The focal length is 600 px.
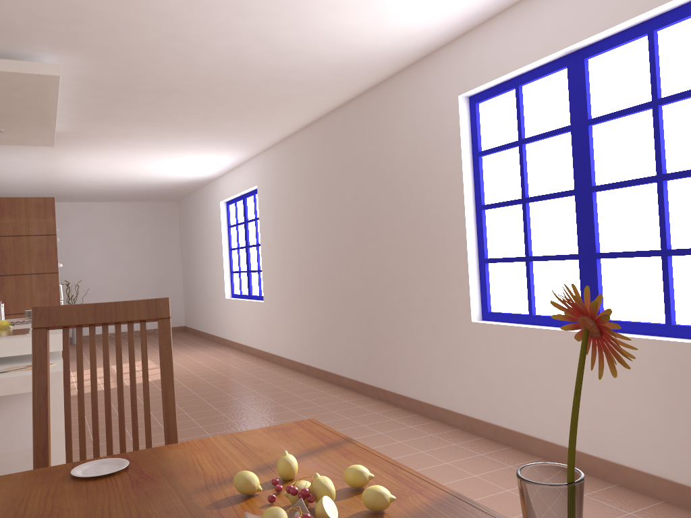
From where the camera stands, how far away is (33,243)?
6.21 m

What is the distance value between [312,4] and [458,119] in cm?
119

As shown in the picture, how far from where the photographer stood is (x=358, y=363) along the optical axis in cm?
517

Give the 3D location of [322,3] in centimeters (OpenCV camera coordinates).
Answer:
(-12, -135, 314)

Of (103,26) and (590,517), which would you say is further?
(103,26)

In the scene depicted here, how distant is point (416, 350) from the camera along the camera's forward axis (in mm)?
4361

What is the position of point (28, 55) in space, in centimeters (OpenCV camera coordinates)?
(-193, -124, 364)

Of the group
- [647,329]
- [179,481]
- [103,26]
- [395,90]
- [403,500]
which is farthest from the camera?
[395,90]

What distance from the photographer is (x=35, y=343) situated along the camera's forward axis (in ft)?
4.84

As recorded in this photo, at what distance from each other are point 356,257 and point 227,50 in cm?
205

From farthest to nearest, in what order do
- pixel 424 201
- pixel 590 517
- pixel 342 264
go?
pixel 342 264 → pixel 424 201 → pixel 590 517

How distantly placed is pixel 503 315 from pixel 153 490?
2883 millimetres

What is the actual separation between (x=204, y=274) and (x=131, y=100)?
17.9ft

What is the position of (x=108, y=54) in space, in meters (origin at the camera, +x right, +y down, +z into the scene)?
(-1.47, -1.26, 3.70)

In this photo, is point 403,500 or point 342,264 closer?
point 403,500

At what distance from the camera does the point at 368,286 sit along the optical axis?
4.96 meters

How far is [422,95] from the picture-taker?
4.14 m

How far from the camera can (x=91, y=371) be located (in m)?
1.51

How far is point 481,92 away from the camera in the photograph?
3717 millimetres

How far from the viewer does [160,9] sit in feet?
10.2

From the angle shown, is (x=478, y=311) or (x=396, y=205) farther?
(x=396, y=205)

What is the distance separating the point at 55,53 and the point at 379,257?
264cm

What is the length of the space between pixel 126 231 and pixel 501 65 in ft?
30.1
